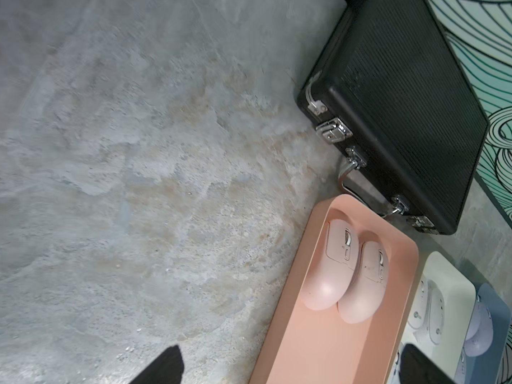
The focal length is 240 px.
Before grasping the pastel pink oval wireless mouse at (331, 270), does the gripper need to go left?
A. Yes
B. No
B.
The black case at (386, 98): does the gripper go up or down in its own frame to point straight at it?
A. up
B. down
A.
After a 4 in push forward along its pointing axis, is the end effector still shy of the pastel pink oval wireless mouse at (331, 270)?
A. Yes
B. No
A.
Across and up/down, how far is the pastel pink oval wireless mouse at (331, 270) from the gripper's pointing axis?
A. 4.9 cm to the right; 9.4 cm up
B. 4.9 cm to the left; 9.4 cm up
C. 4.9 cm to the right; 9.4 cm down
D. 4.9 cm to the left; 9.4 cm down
C.
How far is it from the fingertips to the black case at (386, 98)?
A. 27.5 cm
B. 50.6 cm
A.
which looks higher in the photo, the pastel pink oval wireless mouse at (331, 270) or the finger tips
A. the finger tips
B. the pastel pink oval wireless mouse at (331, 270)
B.
